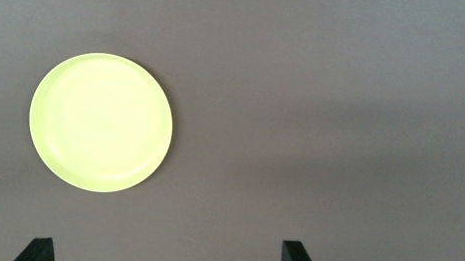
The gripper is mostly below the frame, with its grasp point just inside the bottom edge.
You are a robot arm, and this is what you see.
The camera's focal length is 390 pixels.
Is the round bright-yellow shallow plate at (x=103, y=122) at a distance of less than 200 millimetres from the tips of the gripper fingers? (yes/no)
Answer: No.
